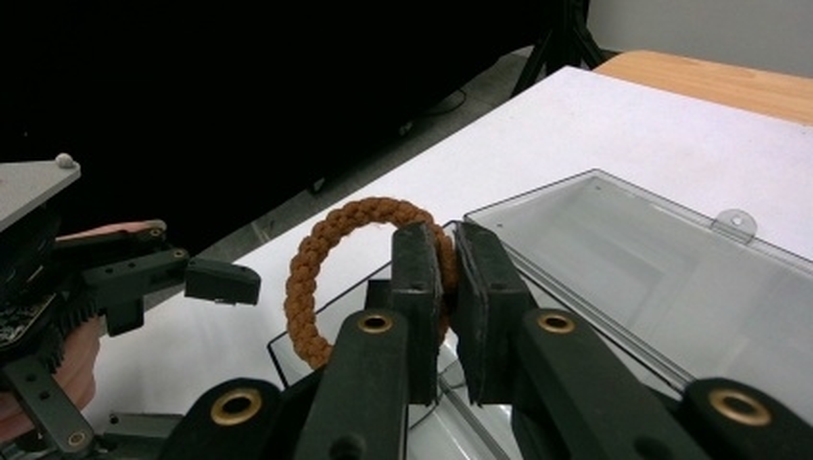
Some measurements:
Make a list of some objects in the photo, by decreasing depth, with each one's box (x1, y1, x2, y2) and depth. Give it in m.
black tripod: [512, 0, 606, 96], 1.247 m
wooden table: [594, 50, 813, 125], 0.342 m
clear plastic box: [268, 171, 813, 460], 0.212 m

